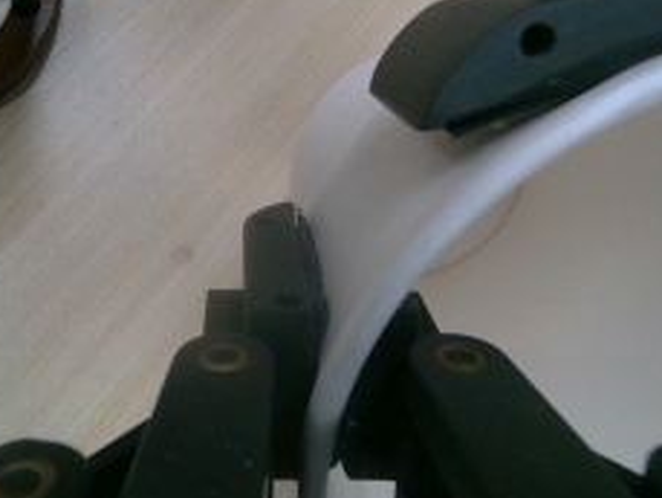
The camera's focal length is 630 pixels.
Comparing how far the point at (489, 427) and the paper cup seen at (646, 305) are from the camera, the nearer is the point at (489, 427).
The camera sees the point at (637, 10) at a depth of 76 millimetres.
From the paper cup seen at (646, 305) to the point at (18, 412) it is 160 millimetres.
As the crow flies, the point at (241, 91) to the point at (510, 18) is 142 millimetres.
